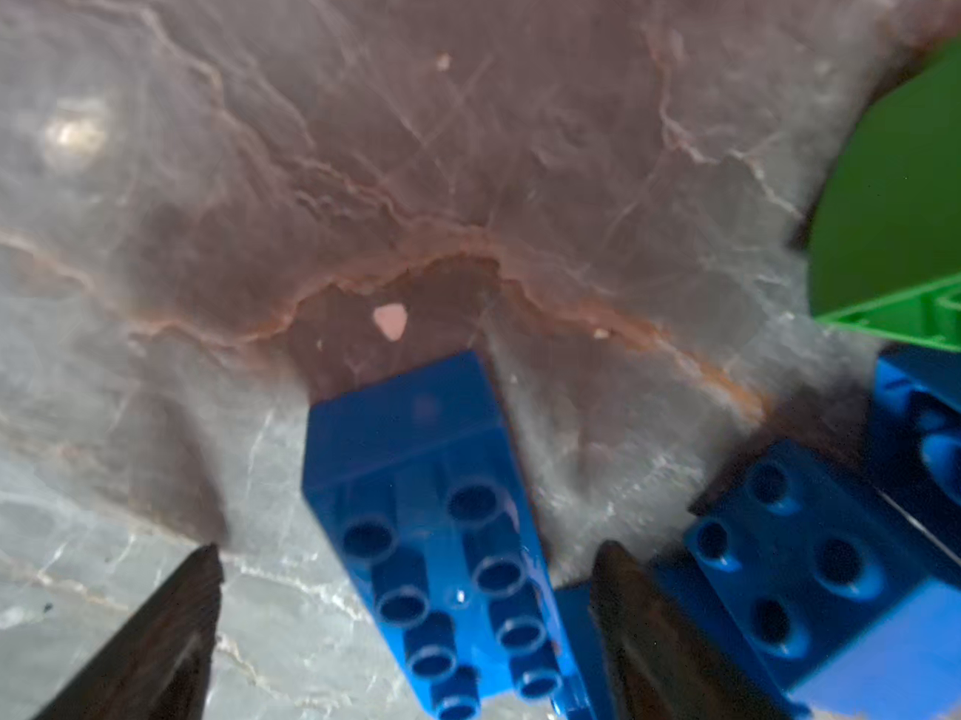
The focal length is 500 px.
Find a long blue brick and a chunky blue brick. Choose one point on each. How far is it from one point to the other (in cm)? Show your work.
Long blue brick: at (424, 522), depth ≈ 7.5 cm
Chunky blue brick: at (840, 578), depth ≈ 8.5 cm
Difference in the image plane ≈ 7.2 cm
Depth difference = 8.5 - 7.5 = 1.0 cm
Straight-line distance = √(difference in the image plane² + depth difference²) = √(7.2² + 1.0²) = 7.3 cm
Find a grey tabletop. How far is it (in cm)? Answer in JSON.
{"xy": [48, 308], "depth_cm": 7.8}
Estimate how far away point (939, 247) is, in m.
0.066
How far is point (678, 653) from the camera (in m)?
0.068
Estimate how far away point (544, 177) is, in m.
0.077
